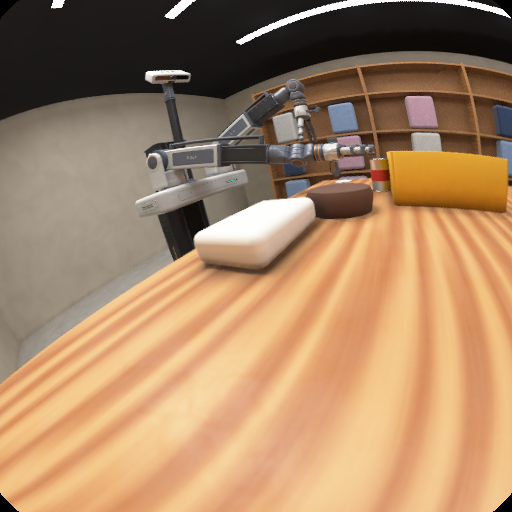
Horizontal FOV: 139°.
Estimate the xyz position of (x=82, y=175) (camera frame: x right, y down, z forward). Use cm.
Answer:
(-266.6, -123.7, 228.9)

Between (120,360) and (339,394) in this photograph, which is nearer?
(339,394)

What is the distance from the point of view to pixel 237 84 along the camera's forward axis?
3.72 m

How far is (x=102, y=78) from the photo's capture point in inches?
67.50

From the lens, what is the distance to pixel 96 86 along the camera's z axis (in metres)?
1.82

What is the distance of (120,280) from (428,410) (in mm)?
3540

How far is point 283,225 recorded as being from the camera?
27.0 cm

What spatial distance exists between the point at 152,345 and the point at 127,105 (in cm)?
434.1

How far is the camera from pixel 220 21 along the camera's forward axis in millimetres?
1418

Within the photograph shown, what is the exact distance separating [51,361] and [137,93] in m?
4.55

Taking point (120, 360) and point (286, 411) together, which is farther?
point (120, 360)

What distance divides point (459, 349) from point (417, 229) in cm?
23.1

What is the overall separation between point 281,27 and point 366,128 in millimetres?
2057

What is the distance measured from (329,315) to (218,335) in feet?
0.30

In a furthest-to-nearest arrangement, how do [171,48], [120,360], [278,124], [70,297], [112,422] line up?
[278,124], [70,297], [171,48], [120,360], [112,422]

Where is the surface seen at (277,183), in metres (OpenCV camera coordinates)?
(0.404, -1.363, 3.784)

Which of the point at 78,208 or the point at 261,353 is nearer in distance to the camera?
the point at 261,353

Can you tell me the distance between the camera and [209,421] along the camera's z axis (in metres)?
0.09

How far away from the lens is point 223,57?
7.879ft

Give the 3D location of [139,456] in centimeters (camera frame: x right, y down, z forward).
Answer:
(-6.7, 11.5, 6.8)

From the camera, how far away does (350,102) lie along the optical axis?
8.149 ft

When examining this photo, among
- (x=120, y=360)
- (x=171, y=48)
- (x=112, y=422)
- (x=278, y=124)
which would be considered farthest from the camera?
(x=278, y=124)

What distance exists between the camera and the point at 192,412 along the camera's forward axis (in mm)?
99
